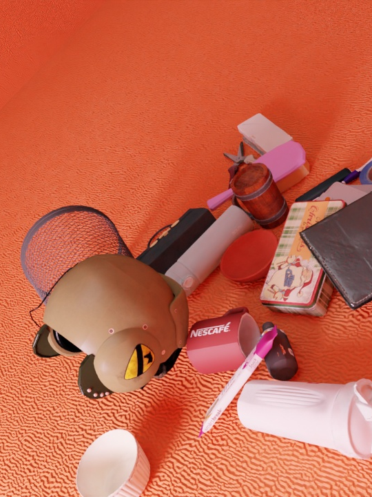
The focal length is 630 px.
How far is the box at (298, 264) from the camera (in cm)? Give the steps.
Endpoints: (312, 200), (294, 313)
Physical span ≈ 19.4 cm
Span in the image = √((312 − 294)² + (313 − 200)²) = 114 px
Distance = focal length × physical span / span in the image = 630 × 19.4 / 114 = 107.2 cm
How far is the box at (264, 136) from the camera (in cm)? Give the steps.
Endpoints: (237, 126), (292, 138)
Physical span ≈ 12.8 cm
Span in the image = √((292 − 237)² + (138 − 126)²) = 56 px
Distance = focal length × physical span / span in the image = 630 × 12.8 / 56 = 144.0 cm
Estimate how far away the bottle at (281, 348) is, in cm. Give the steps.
Endpoints: (268, 321), (287, 380)
Physical span ≈ 9.7 cm
Span in the image = √((287 − 268)² + (380 − 321)²) = 62 px
Distance = focal length × physical span / span in the image = 630 × 9.7 / 62 = 98.6 cm
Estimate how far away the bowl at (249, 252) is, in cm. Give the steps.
Endpoints: (222, 256), (274, 256)
Physical span ≈ 9.7 cm
Span in the image = 274 − 222 = 52 px
Distance = focal length × physical span / span in the image = 630 × 9.7 / 52 = 117.5 cm
